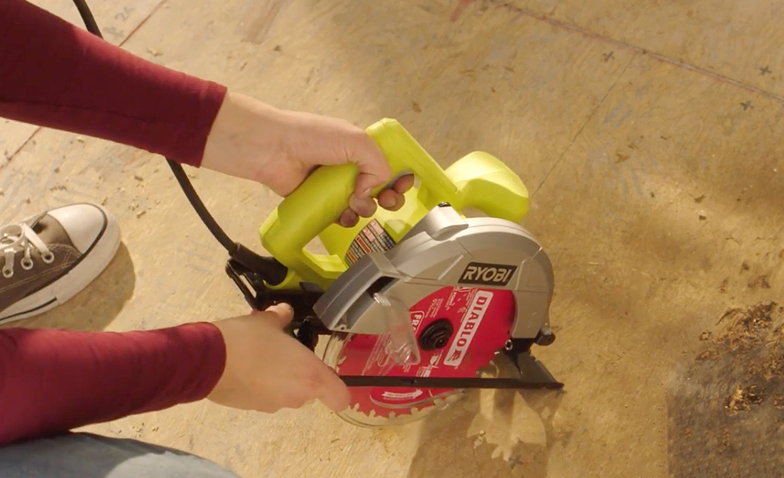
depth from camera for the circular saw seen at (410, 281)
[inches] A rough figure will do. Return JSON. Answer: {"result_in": 30}
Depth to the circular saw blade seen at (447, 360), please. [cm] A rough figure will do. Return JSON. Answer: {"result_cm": 85}
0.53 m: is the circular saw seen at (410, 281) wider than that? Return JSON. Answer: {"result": false}
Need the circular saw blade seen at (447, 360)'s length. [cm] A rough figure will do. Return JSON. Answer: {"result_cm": 17}
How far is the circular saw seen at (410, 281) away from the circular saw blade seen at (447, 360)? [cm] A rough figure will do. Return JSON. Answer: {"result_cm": 13}
